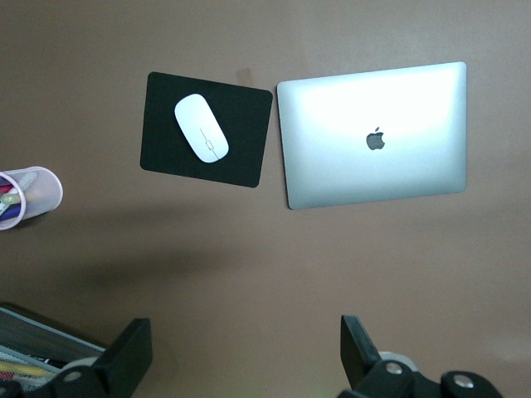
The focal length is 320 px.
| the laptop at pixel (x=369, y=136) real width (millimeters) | 211 |
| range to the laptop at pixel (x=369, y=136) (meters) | 0.530 |
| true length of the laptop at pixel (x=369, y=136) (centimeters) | 30.5 |
